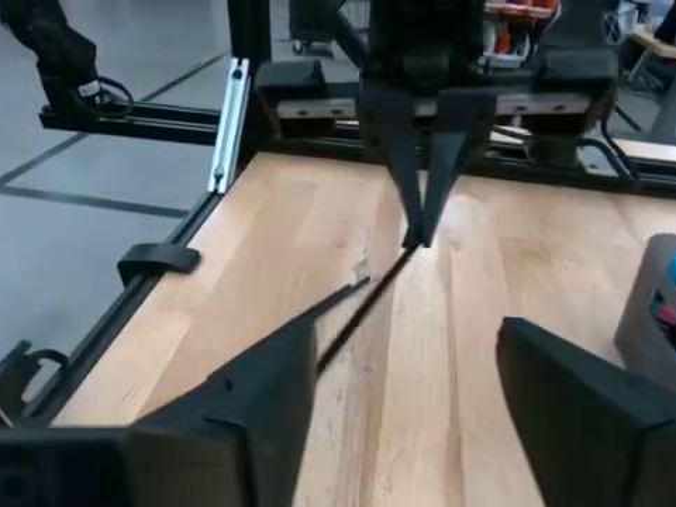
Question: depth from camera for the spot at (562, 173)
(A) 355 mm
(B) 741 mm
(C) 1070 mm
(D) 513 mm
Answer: (D)

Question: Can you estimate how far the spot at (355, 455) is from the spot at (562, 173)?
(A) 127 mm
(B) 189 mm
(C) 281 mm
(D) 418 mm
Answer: (D)

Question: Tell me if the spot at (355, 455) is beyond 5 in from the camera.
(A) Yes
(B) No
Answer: (A)

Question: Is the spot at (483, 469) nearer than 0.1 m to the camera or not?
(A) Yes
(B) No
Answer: (B)

